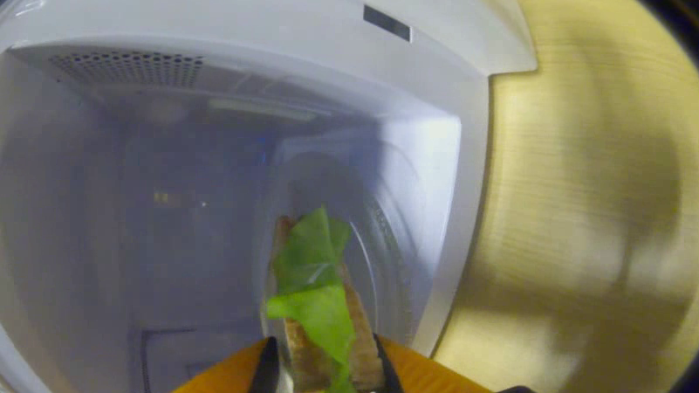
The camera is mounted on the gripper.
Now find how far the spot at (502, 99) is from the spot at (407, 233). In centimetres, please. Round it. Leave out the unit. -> 11
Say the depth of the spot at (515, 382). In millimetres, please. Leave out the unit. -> 110
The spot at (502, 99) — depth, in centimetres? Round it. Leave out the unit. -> 14
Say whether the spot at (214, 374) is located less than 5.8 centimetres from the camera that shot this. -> No
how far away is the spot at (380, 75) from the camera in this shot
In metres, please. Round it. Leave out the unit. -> 0.09
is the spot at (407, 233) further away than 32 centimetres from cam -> No
